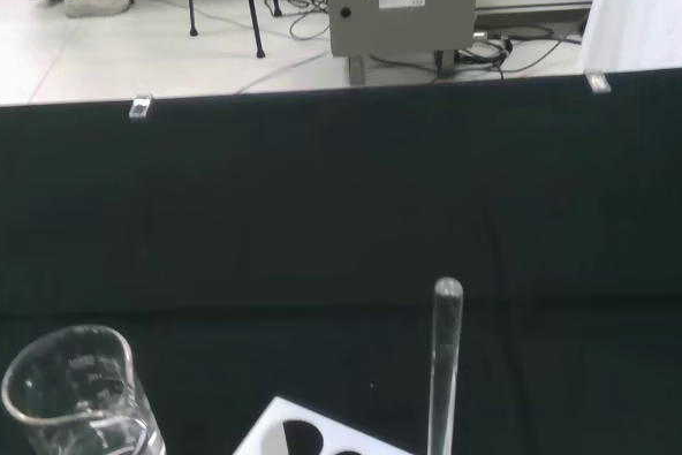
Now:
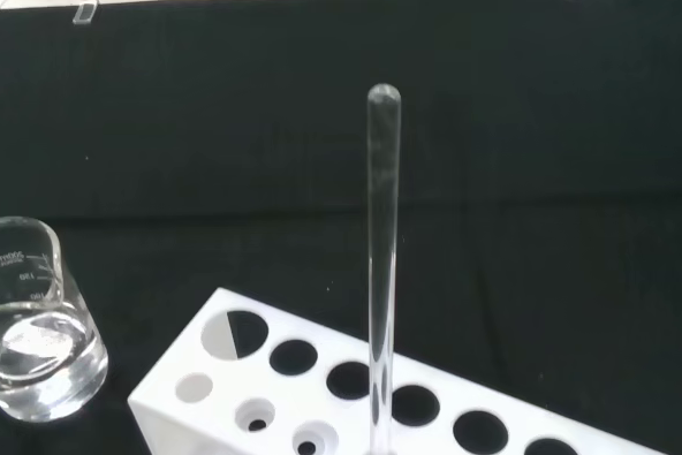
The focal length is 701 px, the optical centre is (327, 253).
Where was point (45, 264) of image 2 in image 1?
[114, 367]
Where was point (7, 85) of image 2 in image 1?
[69, 178]
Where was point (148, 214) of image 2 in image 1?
[200, 308]
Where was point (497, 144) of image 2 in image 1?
[531, 242]
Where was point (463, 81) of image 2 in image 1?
[497, 178]
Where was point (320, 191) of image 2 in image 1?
[363, 287]
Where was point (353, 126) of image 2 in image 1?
[392, 221]
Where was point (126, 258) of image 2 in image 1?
[181, 352]
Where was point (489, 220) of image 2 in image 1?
[525, 319]
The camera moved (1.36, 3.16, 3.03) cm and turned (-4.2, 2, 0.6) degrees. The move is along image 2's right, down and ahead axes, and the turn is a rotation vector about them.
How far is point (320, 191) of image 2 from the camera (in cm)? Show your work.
Same point in image 1: (363, 287)
Lens distortion: small
Without the rotation = (363, 287) rotated by (4.2, -2, -0.6) degrees = (339, 235)
Shift in y = 235 - 191 = 44 px
Pixels from centre = 235 - 253 = -18 px
Depth = (focal length × move down - pixels from centre × move ahead) / shift = (701 × 3.16 - (-18) × 3.03) / 44 = (2215.16 - (-54.54)) / 44 = 2269.7 / 44 = 51.6 cm
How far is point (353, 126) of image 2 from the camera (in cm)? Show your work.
Same point in image 1: (392, 221)
Lens distortion: small
Without the rotation = (392, 221) rotated by (4.2, -2, -0.6) degrees = (367, 169)
Shift in y = 169 - 126 = 43 px
Pixels from centre = 169 - 253 = -84 px
Depth = (focal length × move down - pixels from centre × move ahead) / shift = (701 × 3.16 - (-84) × 3.03) / 43 = (2215.16 - (-254.52)) / 43 = 2469.68 / 43 = 57.4 cm
